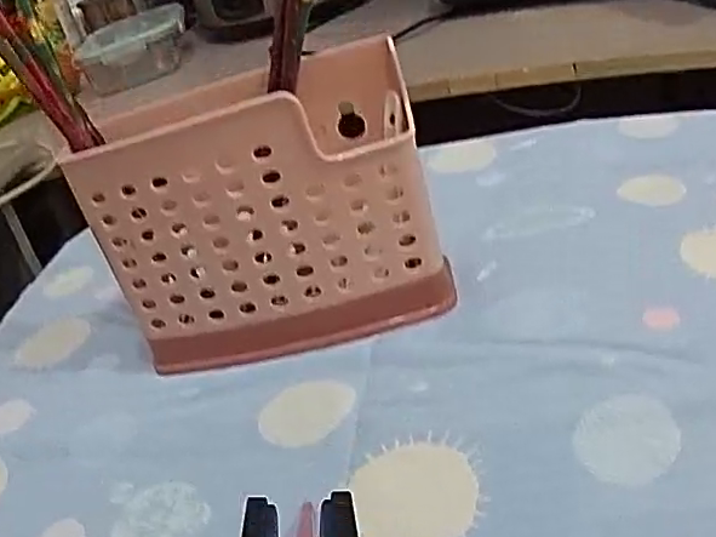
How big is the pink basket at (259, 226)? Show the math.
True size ≈ 17.9 cm
Opposite edges: (108, 259), (422, 171)
Size in the image = √((422 − 108)² + (259 − 171)²) = 326 px
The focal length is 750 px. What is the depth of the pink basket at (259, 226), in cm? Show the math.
Depth = focal length × true size / size in the image = 750 × 17.9 / 326 = 41.2 cm
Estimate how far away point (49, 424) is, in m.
0.445
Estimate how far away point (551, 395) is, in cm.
33.7
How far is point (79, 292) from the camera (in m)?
0.586
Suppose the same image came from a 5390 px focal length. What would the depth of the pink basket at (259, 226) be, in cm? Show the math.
Depth = focal length × true size / size in the image = 5390 × 17.9 / 326 = 296.0 cm
